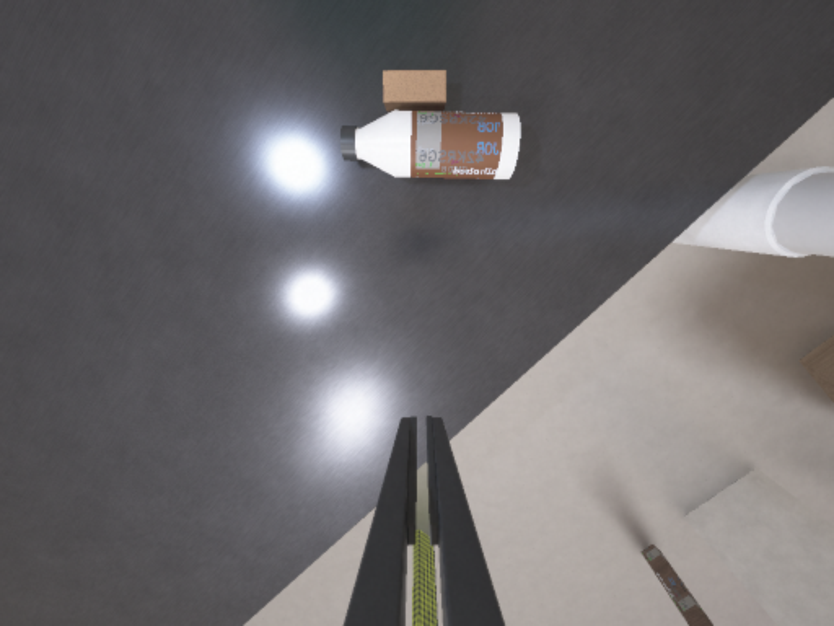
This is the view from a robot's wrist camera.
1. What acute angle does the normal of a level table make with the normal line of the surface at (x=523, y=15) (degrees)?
0
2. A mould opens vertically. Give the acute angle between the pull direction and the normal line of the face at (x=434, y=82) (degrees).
0
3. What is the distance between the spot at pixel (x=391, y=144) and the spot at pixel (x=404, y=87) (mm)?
58
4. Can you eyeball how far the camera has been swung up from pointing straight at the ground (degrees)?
17
